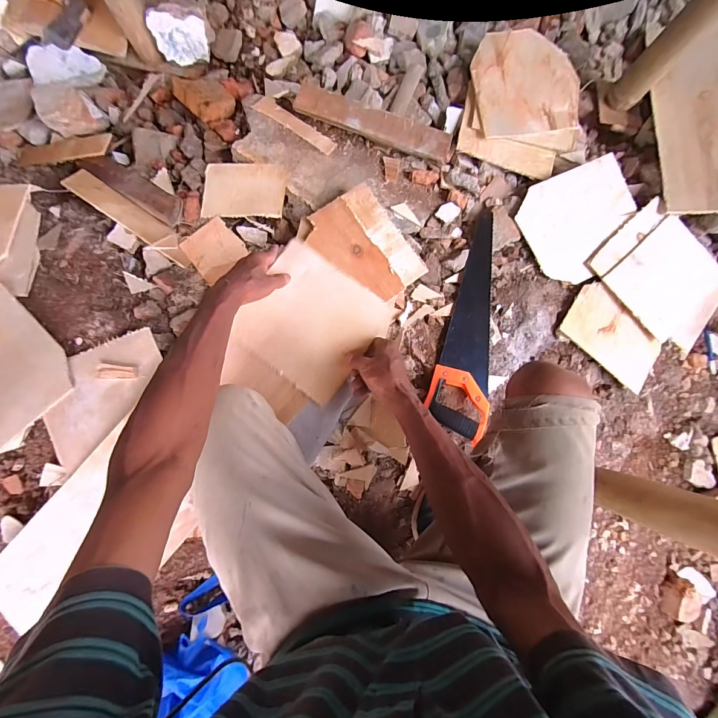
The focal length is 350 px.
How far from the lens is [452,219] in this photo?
2.370ft

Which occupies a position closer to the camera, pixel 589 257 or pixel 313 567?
pixel 313 567

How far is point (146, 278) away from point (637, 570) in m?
1.175

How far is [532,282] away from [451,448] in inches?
18.49

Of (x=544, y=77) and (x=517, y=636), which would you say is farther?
(x=544, y=77)

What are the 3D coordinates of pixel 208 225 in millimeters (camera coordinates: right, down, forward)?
(-302, -268, 706)

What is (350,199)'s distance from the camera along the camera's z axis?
0.662 m

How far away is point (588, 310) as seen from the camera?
701 mm

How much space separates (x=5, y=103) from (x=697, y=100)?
144.9 centimetres

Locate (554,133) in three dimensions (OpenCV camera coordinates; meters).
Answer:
(0.405, -0.466, 0.730)

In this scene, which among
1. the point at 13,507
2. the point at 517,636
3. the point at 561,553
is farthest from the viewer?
the point at 13,507

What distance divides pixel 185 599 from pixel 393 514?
43.3 cm

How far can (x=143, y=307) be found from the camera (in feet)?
2.200

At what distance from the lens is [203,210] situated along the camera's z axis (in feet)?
2.360

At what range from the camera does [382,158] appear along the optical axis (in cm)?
75.4

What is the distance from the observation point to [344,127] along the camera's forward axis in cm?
73.5

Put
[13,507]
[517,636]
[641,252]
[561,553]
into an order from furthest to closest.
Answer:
1. [641,252]
2. [13,507]
3. [561,553]
4. [517,636]

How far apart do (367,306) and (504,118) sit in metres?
0.527

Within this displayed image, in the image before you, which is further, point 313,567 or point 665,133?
point 665,133

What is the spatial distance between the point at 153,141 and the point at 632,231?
0.995 meters

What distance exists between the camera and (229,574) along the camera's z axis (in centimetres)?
41.7

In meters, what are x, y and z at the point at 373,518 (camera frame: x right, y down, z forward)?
(0.029, 0.313, 0.690)

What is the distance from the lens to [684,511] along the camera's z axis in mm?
415
